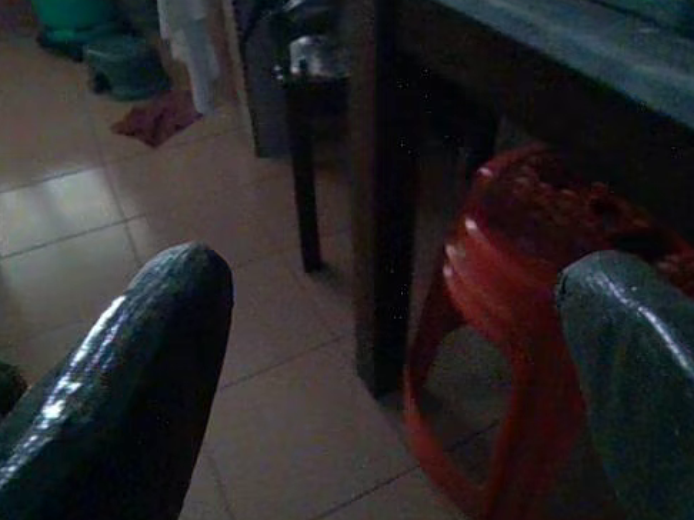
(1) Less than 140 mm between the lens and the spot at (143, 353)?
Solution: yes
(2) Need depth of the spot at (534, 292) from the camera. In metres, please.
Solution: Looks like 0.462 m.
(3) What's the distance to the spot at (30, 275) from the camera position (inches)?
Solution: About 42.6 in from the camera.
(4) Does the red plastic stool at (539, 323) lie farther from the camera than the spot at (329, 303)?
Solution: no
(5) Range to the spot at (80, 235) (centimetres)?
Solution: The depth is 116.1 cm.
